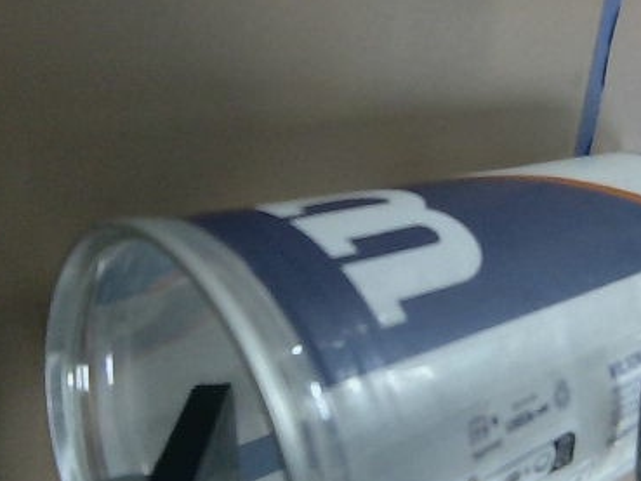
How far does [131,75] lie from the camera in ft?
0.476

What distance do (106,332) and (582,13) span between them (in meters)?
0.159

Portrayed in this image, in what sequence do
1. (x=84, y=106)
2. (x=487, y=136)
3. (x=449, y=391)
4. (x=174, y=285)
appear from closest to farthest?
(x=449, y=391) → (x=84, y=106) → (x=174, y=285) → (x=487, y=136)

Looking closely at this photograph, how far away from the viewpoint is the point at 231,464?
0.488 feet

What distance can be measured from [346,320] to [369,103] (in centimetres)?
8.4

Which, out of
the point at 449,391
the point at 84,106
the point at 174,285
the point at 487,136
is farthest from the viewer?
the point at 487,136

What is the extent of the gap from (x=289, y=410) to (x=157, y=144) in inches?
2.74

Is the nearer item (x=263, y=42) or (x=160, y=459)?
(x=160, y=459)

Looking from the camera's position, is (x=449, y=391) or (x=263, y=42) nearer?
(x=449, y=391)

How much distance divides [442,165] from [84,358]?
10.1 cm

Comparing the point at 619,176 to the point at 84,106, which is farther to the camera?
the point at 619,176

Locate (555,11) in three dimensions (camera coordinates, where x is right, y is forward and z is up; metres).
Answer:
(0.065, 0.219, 0.064)

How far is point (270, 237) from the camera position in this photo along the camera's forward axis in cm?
12.0

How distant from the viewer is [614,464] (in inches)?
5.87

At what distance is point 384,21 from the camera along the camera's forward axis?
0.179m

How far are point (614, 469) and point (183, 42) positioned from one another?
0.370 feet

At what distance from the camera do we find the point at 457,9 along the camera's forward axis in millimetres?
193

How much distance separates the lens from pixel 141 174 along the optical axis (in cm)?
15.3

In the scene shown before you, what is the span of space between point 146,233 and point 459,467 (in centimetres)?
5.6

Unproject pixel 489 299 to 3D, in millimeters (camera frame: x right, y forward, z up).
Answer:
(27, 129, -9)

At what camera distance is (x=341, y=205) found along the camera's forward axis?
0.453 feet

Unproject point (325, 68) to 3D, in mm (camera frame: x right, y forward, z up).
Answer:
(1, 173, 37)

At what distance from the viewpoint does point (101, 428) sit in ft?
0.526
